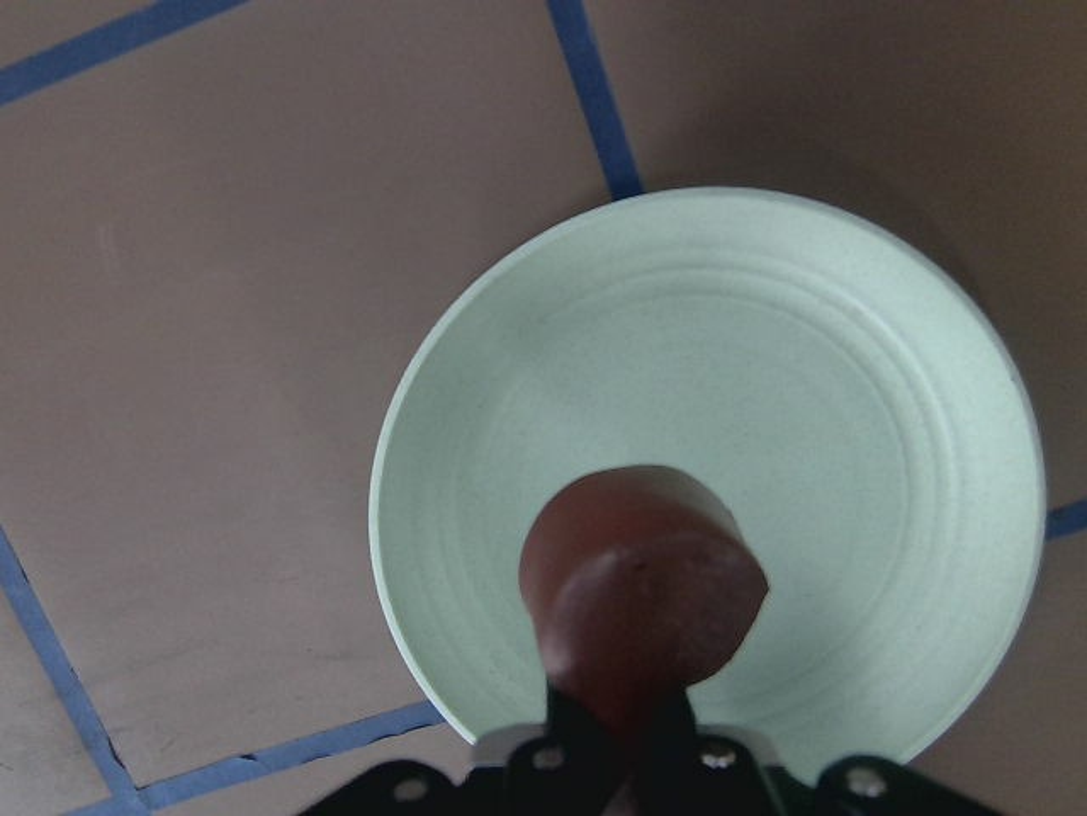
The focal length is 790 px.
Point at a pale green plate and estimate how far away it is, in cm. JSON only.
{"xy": [753, 340], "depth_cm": 24.3}
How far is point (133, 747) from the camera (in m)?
0.284
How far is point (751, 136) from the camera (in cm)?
23.3
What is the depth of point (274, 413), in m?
0.256
